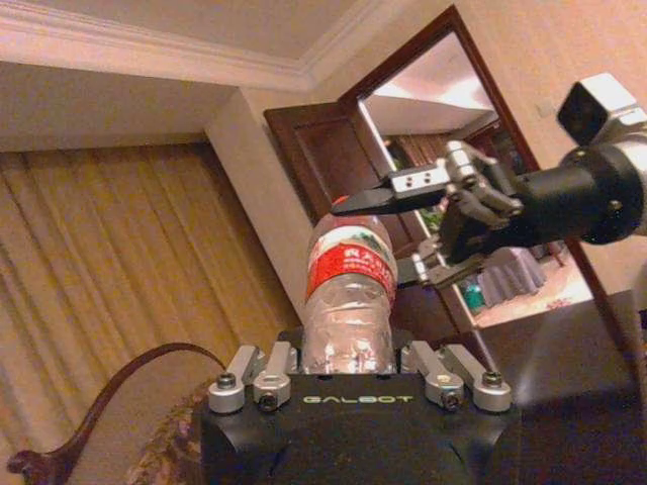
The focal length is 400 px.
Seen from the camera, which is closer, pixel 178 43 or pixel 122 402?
pixel 122 402

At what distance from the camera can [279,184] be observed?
2.122 meters

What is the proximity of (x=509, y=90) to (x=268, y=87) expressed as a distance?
4.230 ft

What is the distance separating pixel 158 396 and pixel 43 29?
1.422m

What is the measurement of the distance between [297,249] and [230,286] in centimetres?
46.4

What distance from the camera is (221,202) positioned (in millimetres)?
2542

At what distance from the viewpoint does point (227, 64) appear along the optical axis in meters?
2.114

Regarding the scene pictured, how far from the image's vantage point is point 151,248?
6.846 feet

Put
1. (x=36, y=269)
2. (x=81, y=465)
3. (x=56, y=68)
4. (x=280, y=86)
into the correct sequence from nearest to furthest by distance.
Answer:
(x=81, y=465) < (x=56, y=68) < (x=36, y=269) < (x=280, y=86)

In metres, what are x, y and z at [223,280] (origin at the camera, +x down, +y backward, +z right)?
(0.191, -2.284, -0.577)

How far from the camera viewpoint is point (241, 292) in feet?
7.622

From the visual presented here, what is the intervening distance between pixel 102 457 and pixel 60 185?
52.83 inches

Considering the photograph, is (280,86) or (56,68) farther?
(280,86)

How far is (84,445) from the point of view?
3.900ft

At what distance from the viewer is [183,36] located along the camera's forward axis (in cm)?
193.5

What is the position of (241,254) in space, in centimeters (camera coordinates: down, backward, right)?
(4.3, -245.6, -51.4)

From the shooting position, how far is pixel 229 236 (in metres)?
2.459
